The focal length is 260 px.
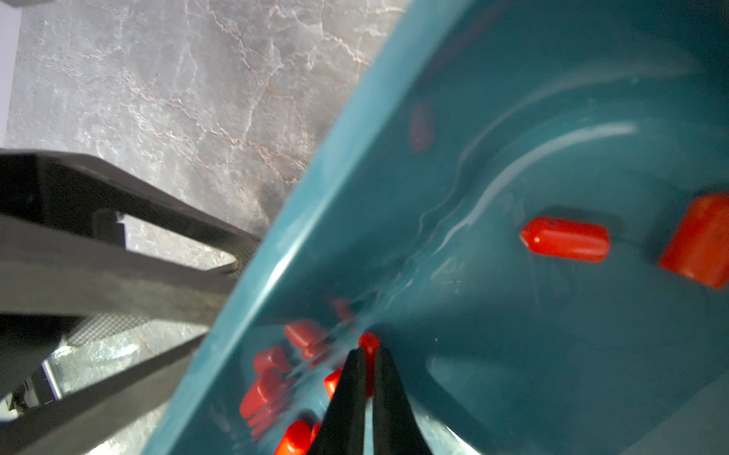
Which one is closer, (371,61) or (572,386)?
(572,386)

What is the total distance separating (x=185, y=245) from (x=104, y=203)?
0.223 feet

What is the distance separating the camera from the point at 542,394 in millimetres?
75

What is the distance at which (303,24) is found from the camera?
10.8 centimetres

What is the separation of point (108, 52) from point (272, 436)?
0.829 feet

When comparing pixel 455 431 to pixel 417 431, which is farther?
pixel 455 431

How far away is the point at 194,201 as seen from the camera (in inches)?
5.71

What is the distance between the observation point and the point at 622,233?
0.07m

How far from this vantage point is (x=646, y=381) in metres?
0.07

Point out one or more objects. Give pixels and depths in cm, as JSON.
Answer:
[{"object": "red sleeve", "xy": [369, 341], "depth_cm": 9.5}]

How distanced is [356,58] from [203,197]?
4.21 inches

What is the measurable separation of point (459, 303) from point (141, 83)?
0.22 metres

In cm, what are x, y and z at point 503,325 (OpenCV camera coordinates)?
(4.3, 3.0, 7.9)

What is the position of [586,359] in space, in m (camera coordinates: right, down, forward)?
(0.061, 0.036, 0.070)

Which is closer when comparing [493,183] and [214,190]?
[493,183]

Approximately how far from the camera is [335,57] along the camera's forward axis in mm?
102

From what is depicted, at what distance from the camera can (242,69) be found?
125 mm

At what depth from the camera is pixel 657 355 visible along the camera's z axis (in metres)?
0.06
